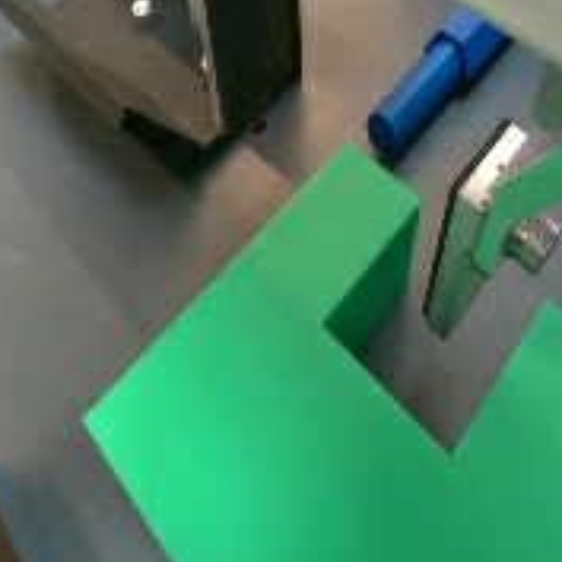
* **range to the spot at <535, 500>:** 10.4 centimetres
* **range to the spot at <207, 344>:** 12.9 centimetres
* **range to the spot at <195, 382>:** 12.5 centimetres
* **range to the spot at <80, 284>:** 18.0 centimetres
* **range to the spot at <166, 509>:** 11.0 centimetres
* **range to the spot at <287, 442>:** 11.5 centimetres
